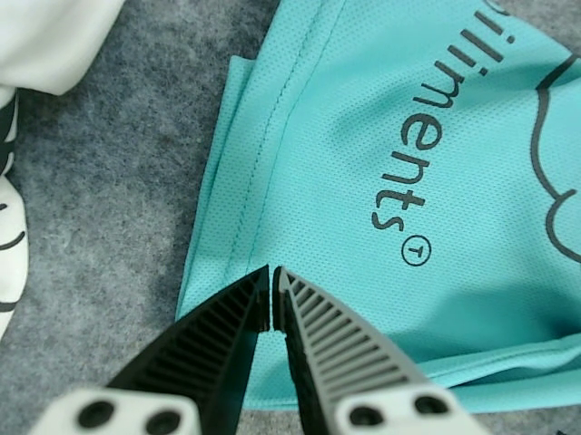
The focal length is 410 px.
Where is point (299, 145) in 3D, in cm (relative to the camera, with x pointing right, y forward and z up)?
(0.5, 13.7, 2.3)

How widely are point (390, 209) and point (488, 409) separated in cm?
8.0

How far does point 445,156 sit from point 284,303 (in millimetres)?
78

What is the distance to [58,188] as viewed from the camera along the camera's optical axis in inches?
5.41

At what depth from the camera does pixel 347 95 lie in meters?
0.137

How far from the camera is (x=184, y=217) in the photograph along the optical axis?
0.143 m

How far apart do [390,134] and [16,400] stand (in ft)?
0.532

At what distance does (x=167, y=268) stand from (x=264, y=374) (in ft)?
0.166

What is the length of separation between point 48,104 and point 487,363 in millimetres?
172

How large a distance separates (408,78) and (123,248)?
11.2 cm

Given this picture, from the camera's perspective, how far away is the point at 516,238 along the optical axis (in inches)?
5.93

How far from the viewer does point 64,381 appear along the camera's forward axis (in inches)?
5.84

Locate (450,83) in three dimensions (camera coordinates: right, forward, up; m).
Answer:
(0.056, 0.139, 0.044)

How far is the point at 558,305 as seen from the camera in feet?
0.501

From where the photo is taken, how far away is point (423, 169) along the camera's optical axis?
143 millimetres

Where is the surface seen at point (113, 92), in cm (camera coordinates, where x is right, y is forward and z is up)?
(-5.5, 13.4, 3.9)

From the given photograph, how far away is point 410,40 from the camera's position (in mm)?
134

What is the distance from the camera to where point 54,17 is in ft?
0.346
